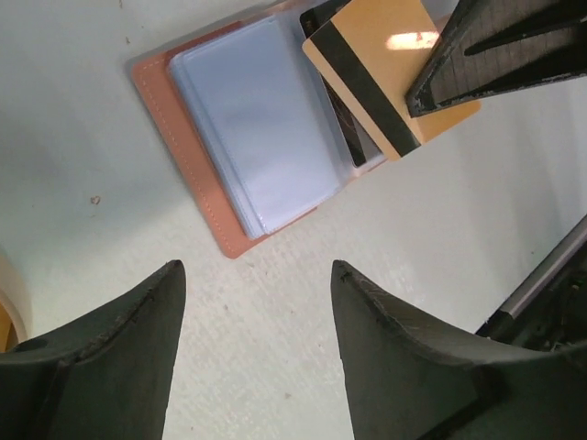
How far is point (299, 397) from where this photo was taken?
24.8 centimetres

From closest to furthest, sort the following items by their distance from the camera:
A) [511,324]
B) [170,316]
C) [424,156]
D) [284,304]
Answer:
[170,316] < [284,304] < [424,156] < [511,324]

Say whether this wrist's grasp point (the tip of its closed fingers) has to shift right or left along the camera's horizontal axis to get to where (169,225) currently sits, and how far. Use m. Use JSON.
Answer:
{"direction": "left", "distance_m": 0.047}

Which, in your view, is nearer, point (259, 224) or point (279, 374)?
point (259, 224)

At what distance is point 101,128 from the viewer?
16.6 cm

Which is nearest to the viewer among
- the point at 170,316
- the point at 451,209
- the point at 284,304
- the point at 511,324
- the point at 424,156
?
the point at 170,316

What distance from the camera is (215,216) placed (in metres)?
0.197

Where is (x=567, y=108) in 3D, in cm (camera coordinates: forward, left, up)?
(34.7, -22.8, 9.3)

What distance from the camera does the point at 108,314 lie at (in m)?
0.089

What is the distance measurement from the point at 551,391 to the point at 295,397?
8.88 inches

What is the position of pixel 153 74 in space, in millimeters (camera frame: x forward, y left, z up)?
(171, 63, 65)

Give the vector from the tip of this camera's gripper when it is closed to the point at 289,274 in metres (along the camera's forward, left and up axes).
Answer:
(0.080, -0.011, -0.013)

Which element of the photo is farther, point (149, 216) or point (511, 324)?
point (511, 324)

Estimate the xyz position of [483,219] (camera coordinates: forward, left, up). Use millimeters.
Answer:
(314, -145, 0)

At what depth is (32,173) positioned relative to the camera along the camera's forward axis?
15.4 centimetres

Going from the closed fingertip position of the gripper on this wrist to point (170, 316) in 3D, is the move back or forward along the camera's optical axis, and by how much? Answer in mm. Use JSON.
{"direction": "back", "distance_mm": 32}

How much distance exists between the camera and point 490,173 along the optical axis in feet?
1.012

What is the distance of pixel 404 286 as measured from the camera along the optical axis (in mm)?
281

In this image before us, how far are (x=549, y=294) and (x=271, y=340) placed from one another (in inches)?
10.73

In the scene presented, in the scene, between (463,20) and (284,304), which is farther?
(284,304)

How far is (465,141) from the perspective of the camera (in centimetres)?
28.9

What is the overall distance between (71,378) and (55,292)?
0.131 metres

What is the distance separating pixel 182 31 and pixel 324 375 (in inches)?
8.45

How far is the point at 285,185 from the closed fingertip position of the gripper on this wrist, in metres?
0.068

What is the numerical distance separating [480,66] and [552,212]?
230 millimetres

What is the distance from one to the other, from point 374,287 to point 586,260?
36.1cm

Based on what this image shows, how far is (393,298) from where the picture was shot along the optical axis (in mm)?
107
